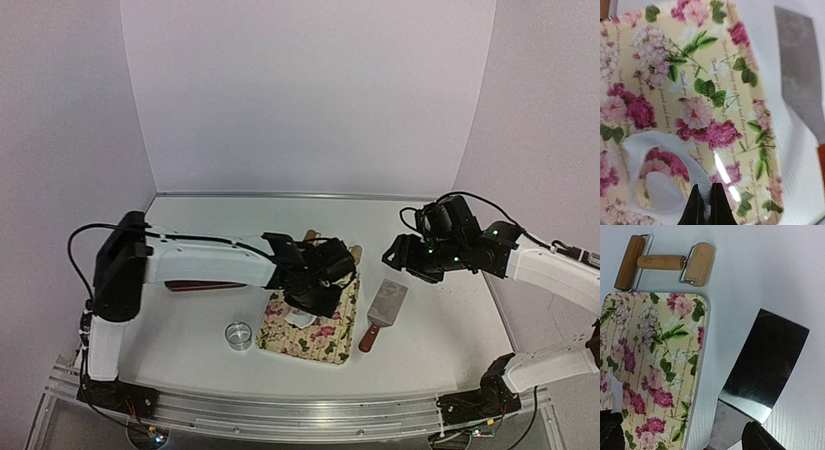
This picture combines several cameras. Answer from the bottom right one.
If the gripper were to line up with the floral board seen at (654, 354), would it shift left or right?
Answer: left
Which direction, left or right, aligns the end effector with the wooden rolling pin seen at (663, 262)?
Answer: left
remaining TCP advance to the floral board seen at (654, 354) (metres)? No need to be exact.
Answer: 0.20 m
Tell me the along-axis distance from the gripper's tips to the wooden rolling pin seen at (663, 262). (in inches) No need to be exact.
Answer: 10 in
